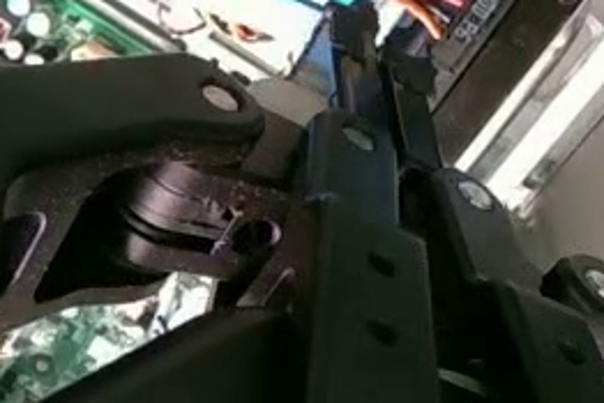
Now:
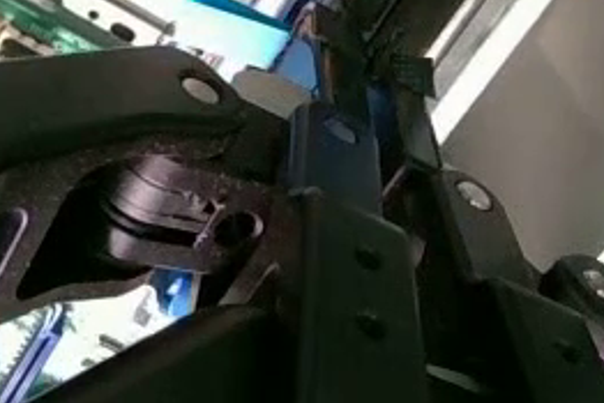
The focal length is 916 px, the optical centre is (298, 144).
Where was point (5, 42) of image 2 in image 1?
hidden
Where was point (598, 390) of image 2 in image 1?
on the gripper
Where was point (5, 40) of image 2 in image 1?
hidden
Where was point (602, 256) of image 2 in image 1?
out of view
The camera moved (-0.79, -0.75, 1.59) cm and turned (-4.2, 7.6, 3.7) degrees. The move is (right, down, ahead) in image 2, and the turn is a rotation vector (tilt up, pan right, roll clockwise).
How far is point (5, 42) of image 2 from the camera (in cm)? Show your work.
Same point in image 1: hidden, so can't triangulate
Depth ≈ 31.5 cm
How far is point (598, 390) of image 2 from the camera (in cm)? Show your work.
Same point in image 1: it moves with the camera, so can't triangulate
Depth ≈ 9.0 cm
